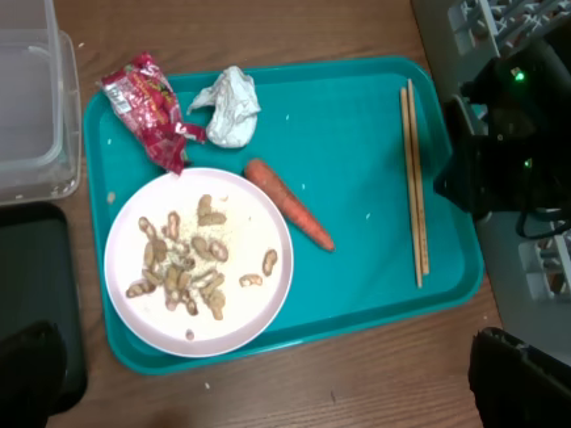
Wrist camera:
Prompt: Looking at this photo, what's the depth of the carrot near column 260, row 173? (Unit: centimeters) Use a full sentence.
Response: Relative to the camera, the carrot near column 260, row 173 sits at a depth of 44.9 centimeters.

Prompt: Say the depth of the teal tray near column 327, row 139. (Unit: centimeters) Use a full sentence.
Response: The camera is separated from the teal tray near column 327, row 139 by 49.9 centimeters.

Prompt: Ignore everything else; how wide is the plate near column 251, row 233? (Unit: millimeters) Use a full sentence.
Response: In reality, the plate near column 251, row 233 is 186 millimeters wide.

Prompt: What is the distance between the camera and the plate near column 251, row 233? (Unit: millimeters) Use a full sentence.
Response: The plate near column 251, row 233 is at a depth of 452 millimeters.

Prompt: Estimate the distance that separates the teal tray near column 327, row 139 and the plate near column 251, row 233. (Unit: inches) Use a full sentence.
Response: Between the teal tray near column 327, row 139 and the plate near column 251, row 233, the distance is 5.7 inches.

